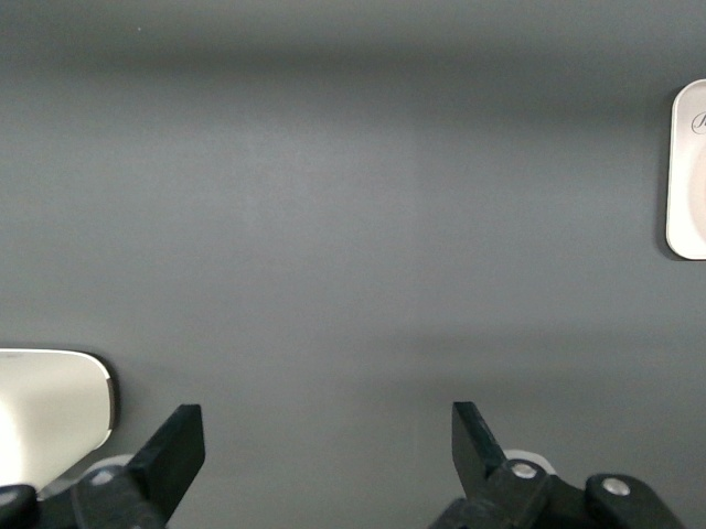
The surface at 158,183 lies at roughly 0.55 m from the camera.
The range from the camera to the surface at 91,466 is 0.59 m.
Looking through the camera, the surface at 217,408 is about 0.57 m away.
The Euclidean distance from the surface at 267,36 to the surface at 217,408 measures 0.49 m.
